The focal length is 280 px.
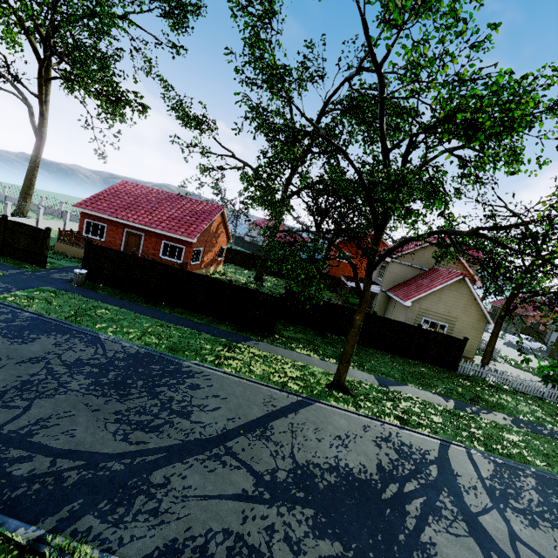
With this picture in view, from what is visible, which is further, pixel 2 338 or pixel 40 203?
pixel 40 203

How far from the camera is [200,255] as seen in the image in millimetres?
25266

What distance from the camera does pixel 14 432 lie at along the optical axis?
21.3 feet

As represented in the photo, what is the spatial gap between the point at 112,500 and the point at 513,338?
1956 inches

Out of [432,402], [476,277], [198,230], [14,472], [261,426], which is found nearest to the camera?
[14,472]

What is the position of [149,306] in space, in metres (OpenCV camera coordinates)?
(-7.43, 1.58, 16.00)

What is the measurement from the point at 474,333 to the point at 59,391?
84.5 feet

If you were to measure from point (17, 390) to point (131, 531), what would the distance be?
5.40 m

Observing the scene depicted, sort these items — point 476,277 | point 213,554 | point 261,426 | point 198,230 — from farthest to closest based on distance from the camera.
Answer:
point 476,277
point 198,230
point 261,426
point 213,554

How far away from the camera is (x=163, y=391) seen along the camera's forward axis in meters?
9.29

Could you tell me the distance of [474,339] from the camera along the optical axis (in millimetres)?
21938

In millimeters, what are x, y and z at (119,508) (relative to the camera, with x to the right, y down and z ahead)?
(-3146, 4542, 5516)

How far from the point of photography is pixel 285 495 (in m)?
6.74

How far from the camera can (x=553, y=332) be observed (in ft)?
131

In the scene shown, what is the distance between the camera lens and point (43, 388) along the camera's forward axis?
26.4ft

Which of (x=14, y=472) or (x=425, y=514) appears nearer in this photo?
(x=14, y=472)

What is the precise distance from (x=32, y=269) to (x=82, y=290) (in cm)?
416

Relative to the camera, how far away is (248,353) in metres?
13.5

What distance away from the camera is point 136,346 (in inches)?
461

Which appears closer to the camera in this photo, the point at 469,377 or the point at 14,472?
the point at 14,472

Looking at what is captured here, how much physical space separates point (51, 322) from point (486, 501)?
16.9 metres

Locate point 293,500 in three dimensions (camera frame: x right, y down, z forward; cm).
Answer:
(34, 530, 666)

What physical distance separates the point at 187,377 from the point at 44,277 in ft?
40.3
